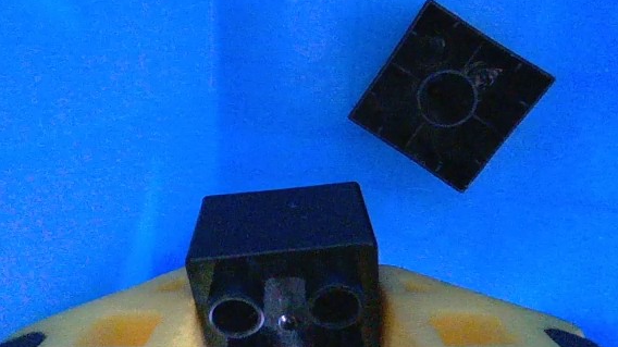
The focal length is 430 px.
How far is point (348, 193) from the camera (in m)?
0.083
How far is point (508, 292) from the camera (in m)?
0.124
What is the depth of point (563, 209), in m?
0.116
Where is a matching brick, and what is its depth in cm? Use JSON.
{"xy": [450, 94], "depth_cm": 9.9}
